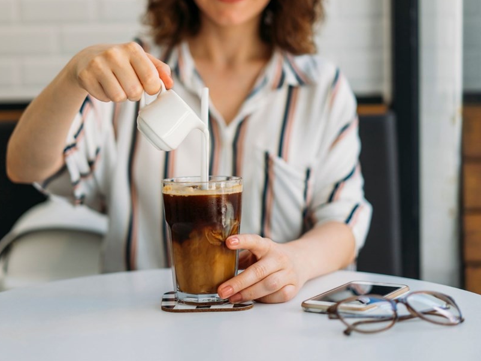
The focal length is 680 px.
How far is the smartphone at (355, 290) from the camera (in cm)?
92.0
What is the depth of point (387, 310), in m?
0.806
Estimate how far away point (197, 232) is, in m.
0.869
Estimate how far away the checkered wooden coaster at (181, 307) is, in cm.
86.5
